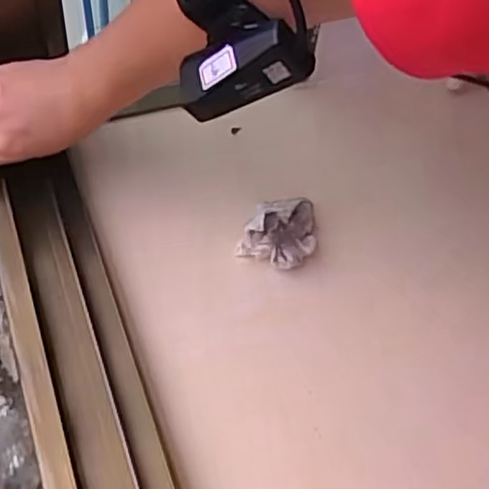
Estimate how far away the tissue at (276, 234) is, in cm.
51.7
